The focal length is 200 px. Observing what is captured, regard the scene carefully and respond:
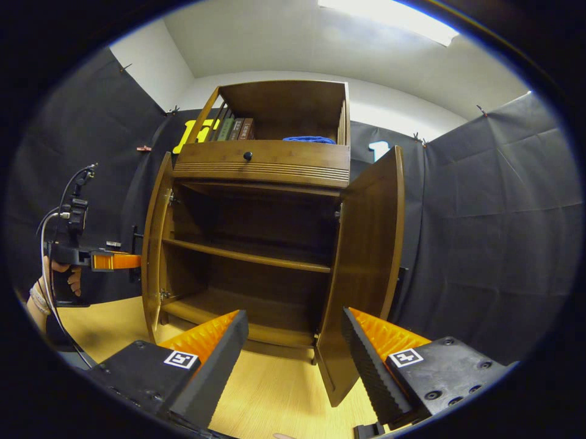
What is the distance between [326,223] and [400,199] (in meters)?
0.70

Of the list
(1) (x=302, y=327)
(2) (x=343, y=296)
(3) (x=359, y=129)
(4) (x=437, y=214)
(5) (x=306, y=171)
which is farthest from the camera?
(3) (x=359, y=129)

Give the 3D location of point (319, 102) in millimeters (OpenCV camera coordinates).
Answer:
(122, -615, 746)

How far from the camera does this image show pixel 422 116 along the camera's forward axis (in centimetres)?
130.6

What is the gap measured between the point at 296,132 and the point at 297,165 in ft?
1.84

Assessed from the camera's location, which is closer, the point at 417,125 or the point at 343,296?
the point at 343,296

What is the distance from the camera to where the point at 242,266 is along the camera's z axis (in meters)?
0.90

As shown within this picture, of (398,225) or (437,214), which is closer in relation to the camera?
(398,225)

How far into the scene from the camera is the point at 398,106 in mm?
1337

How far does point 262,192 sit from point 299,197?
4.66 inches

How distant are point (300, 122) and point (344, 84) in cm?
37.4

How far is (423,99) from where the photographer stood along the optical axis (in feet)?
4.60

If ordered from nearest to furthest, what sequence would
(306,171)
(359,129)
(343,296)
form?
(343,296)
(306,171)
(359,129)

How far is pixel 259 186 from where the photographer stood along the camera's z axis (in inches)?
20.94

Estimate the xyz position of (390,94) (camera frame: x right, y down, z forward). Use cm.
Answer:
(98.4, -145.3, 141.3)

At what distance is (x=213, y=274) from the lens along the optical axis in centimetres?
89.6

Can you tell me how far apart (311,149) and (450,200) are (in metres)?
0.84

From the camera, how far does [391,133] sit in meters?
1.13

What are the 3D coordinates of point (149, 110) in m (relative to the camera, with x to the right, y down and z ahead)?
(-0.968, -0.851, 0.845)

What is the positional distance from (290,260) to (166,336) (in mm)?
537

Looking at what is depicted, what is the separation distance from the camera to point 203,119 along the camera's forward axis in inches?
25.57

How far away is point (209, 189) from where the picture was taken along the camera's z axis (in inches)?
25.47

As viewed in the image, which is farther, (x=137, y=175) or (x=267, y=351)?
(x=137, y=175)
